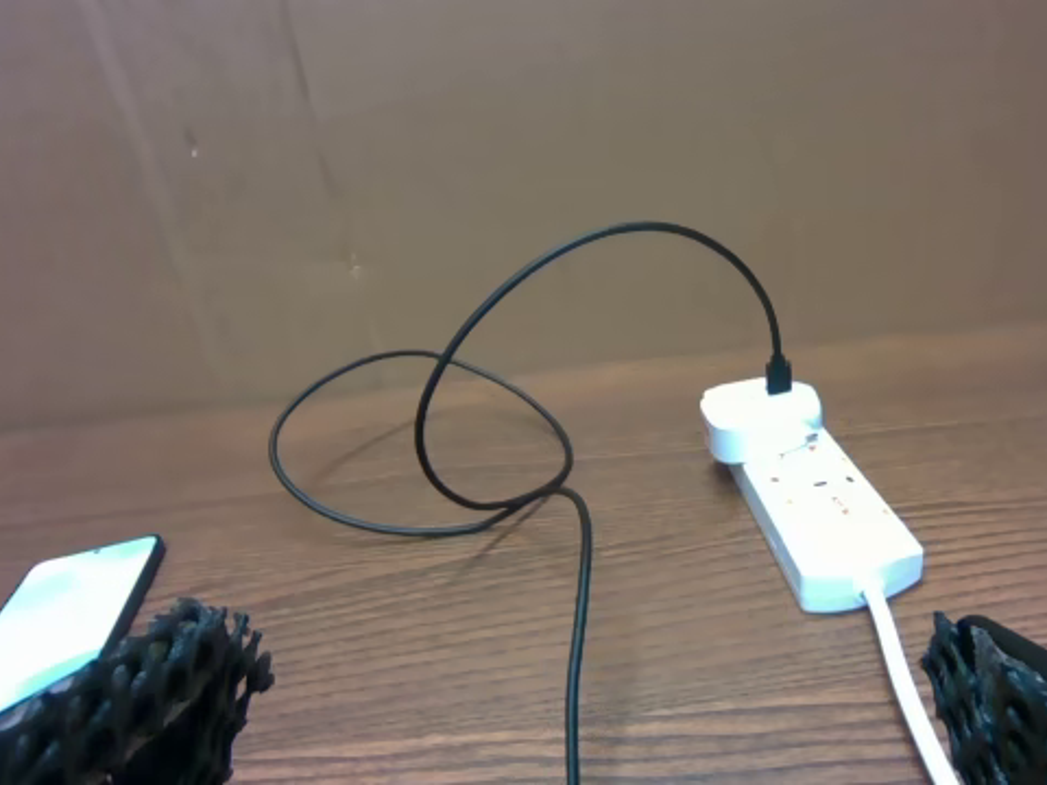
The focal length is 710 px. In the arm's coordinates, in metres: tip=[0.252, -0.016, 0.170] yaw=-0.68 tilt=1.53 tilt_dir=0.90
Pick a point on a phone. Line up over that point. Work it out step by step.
Phone: at (68, 611)
Going straight down, the gripper lands: below the image
Offset right in the image ≈ -0.317 m
Offset up in the image ≈ 0.220 m
Image right, in the arm's axes = (cos(yaw), sin(yaw)) = (cos(-0.68), sin(-0.68)) = (0.778, -0.629)
Image up, in the arm's axes = (-sin(yaw), cos(yaw)) = (0.629, 0.778)
Move = offset right × image right + offset up × image up = -0.317 × (0.778, -0.629) + 0.220 × (0.629, 0.778) = (-0.108, 0.371) m
New position = tip + move = (0.252, -0.016) + (-0.108, 0.371) = (0.144, 0.355) m
Length of the move = √((-0.108)² + 0.371²) = 0.386 m
Lined up to begin with (within 0.02 m)? 0.386 ≥ 0.02, so no
